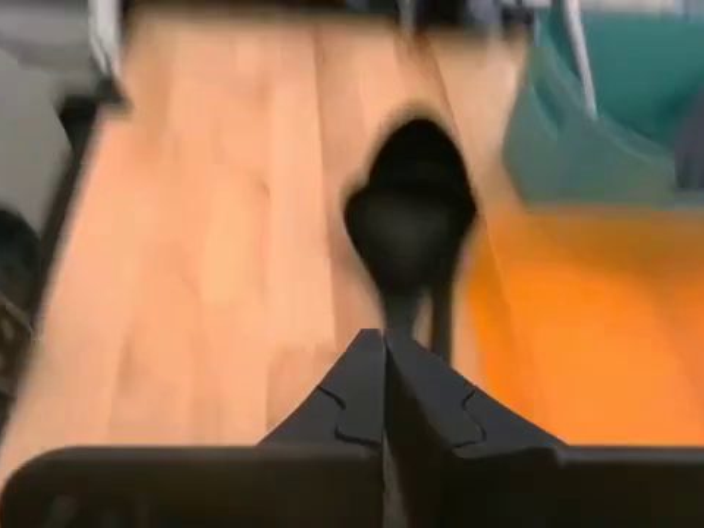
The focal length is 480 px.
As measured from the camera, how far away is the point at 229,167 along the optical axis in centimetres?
40.1

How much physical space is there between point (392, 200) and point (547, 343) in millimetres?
158

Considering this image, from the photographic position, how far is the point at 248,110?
1.466 ft

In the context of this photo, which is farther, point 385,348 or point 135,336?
point 135,336

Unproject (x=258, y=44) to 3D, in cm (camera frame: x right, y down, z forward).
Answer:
(-10.1, -23.8, 51.1)

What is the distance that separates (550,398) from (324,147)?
277 millimetres

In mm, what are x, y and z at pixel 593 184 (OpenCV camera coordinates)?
(174, -58, 343)

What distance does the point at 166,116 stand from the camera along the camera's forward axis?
428mm

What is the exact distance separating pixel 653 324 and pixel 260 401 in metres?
0.30

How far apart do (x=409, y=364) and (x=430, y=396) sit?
1.3 centimetres

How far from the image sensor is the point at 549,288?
0.37 m

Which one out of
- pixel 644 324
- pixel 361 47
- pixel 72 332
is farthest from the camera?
pixel 361 47

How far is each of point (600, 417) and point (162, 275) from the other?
31.6cm

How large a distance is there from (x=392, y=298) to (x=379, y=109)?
220 mm

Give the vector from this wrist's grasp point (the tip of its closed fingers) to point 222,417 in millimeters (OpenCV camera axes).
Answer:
(-87, 74, 174)

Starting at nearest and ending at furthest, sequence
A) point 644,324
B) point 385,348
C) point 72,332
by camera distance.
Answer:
point 385,348 → point 72,332 → point 644,324

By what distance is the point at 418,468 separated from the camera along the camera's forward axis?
0.07 metres

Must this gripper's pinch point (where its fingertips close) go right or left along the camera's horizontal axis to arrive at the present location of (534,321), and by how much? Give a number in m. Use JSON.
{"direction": "right", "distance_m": 0.127}

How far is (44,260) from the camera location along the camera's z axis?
33.0cm

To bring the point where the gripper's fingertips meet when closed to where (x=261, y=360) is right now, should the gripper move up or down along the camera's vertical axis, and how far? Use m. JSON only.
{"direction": "down", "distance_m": 0.044}

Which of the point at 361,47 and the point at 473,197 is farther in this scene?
the point at 361,47

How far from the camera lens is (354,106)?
47.2 cm

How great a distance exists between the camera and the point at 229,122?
43.5 centimetres

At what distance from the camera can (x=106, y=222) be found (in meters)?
0.35

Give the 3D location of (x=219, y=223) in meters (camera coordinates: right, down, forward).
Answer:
(-0.103, -0.031, 0.366)

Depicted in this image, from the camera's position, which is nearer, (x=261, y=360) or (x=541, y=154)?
(x=261, y=360)

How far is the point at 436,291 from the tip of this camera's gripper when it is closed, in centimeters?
25.1
